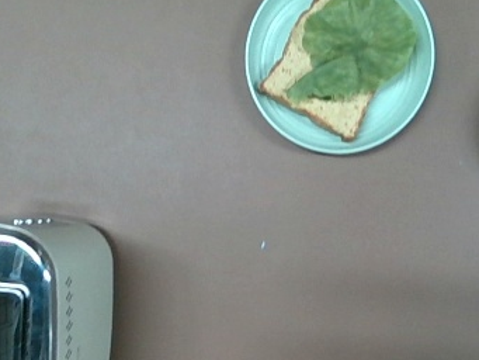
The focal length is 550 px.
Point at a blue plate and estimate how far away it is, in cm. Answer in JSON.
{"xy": [399, 99], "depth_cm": 58.6}
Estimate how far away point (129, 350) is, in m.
0.637
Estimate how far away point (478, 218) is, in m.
0.606
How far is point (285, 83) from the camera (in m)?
0.574
